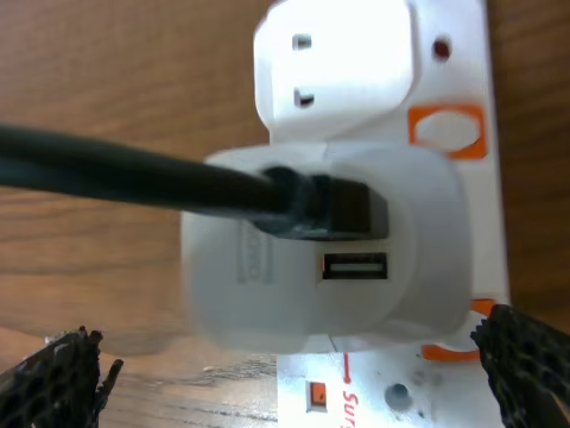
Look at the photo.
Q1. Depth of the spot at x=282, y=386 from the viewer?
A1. 11.7 cm

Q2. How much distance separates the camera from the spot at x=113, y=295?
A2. 16.9 cm

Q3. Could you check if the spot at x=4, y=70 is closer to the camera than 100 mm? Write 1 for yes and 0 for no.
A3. 0

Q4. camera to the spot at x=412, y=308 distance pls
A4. 7.6 cm

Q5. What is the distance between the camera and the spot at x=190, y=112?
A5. 16.3 cm

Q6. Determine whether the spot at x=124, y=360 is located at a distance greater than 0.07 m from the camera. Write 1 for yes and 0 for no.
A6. 1

